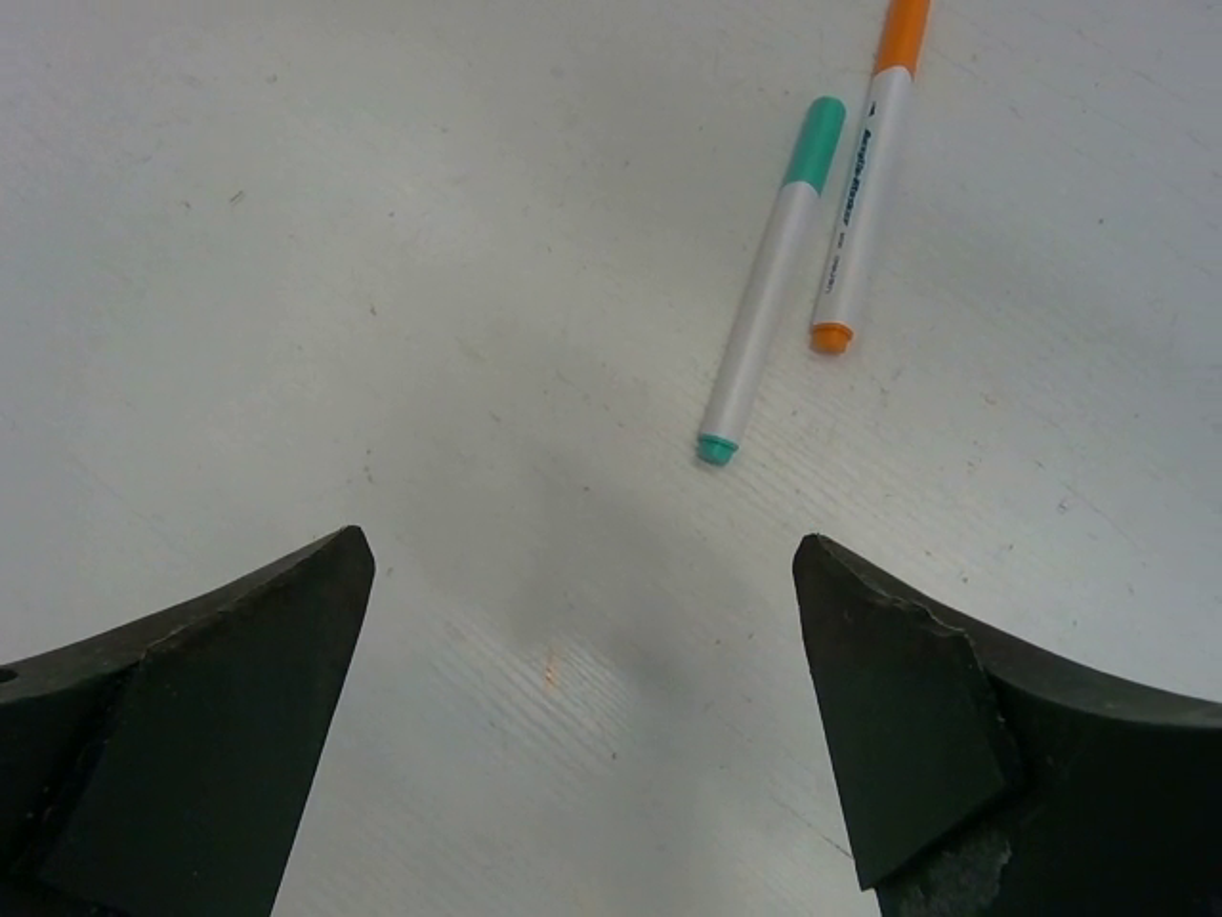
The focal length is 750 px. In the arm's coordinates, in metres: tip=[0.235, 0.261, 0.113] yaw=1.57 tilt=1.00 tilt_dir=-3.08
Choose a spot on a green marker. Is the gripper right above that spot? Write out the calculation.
Green marker: pixel (783, 247)
Going straight down, the gripper lands at: (622, 553)
Offset right in the image ≈ 0.053 m
Offset up in the image ≈ 0.099 m
Image right, in the arm's axes = (cos(yaw), sin(yaw)) = (cos(1.57), sin(1.57)) = (0.001, 1.000)
Image up, in the arm's axes = (-sin(yaw), cos(yaw)) = (-1.000, 0.001)
Move = offset right × image right + offset up × image up = 0.053 × (0.001, 1.000) + 0.099 × (-1.000, 0.001) = (-0.099, 0.053) m
Target = tip + move = (0.235, 0.261) + (-0.099, 0.053) = (0.136, 0.314) m
Distance to move = √((-0.099)² + 0.053²) = 0.112 m
Lined up (within 0.02 m)? 0.112 ≥ 0.02, so no
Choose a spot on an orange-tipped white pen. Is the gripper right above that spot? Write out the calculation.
Orange-tipped white pen: pixel (842, 291)
Going straight down, the gripper lands at: (622, 553)
Offset right in the image ≈ 0.070 m
Offset up in the image ≈ 0.082 m
Image right, in the arm's axes = (cos(yaw), sin(yaw)) = (cos(1.57), sin(1.57)) = (0.001, 1.000)
Image up, in the arm's axes = (-sin(yaw), cos(yaw)) = (-1.000, 0.001)
Move = offset right × image right + offset up × image up = 0.070 × (0.001, 1.000) + 0.082 × (-1.000, 0.001) = (-0.082, 0.070) m
Target = tip + move = (0.235, 0.261) + (-0.082, 0.070) = (0.153, 0.331) m
Distance to move = √((-0.082)² + 0.070²) = 0.108 m
Lined up (within 0.02 m)? 0.108 ≥ 0.02, so no
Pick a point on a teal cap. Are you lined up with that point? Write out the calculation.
Teal cap: pixel (825, 119)
Going straight down, the gripper lands at: (622, 553)
Offset right in the image ≈ 0.066 m
Offset up in the image ≈ 0.139 m
Image right, in the arm's axes = (cos(yaw), sin(yaw)) = (cos(1.57), sin(1.57)) = (0.001, 1.000)
Image up, in the arm's axes = (-sin(yaw), cos(yaw)) = (-1.000, 0.001)
Move = offset right × image right + offset up × image up = 0.066 × (0.001, 1.000) + 0.139 × (-1.000, 0.001) = (-0.139, 0.066) m
Target = tip + move = (0.235, 0.261) + (-0.139, 0.066) = (0.096, 0.327) m
Distance to move = √((-0.139)² + 0.066²) = 0.154 m
Lined up (within 0.02 m)? 0.154 ≥ 0.02, so no
